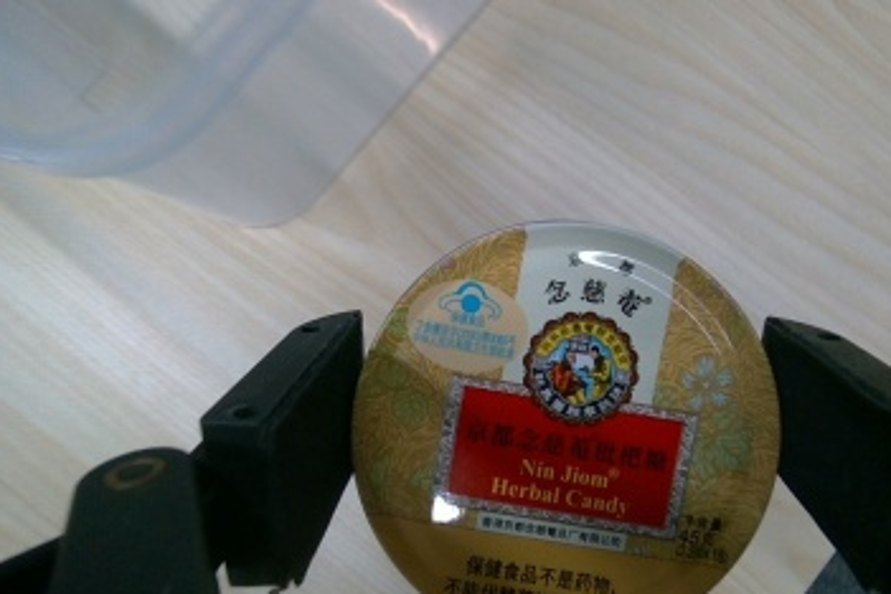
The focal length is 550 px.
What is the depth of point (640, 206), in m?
0.21
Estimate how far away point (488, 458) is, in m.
0.08
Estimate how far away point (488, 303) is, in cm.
8.1
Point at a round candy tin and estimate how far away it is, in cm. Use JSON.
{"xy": [567, 422], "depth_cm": 8.1}
